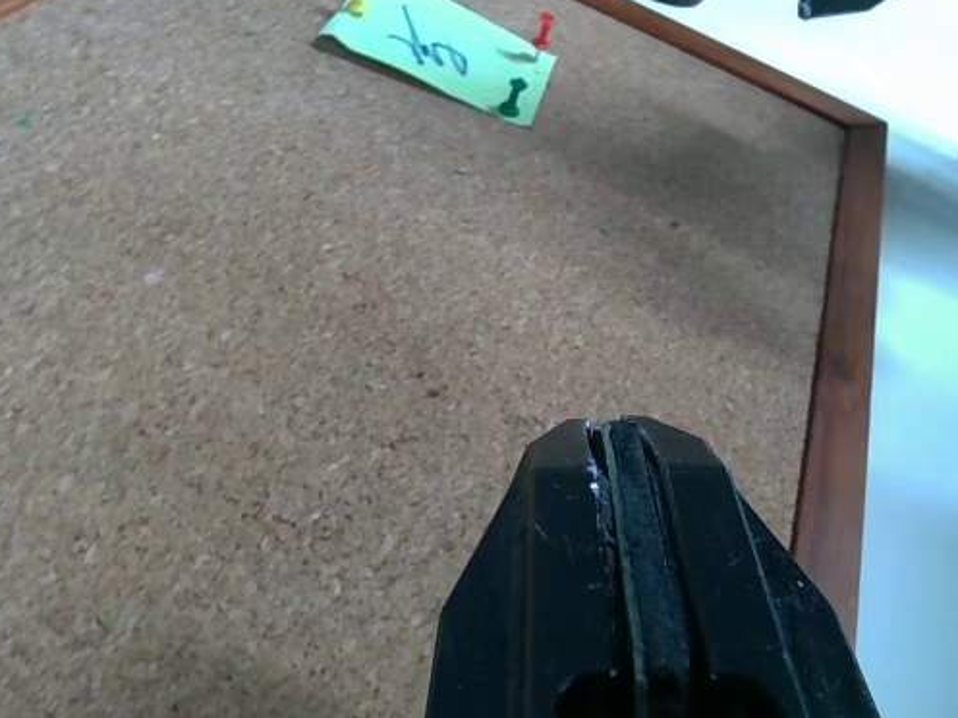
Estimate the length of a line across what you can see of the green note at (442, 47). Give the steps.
Real size ≈ 7.3 cm
Opposite edges: (361, 1), (537, 101)
Apparent size = √((537 - 361)² + (101 - 1)²) = 202 px
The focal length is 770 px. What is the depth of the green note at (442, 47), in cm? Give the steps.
Depth = focal length · real size / apparent size = 770 · 7.3 / 202 = 27.8 cm
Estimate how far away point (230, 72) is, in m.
0.23
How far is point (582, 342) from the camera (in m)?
0.21
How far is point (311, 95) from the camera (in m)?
0.24
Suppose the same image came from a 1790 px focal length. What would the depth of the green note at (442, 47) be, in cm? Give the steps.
Depth = focal length · real size / apparent size = 1790 · 7.3 / 202 = 64.7 cm
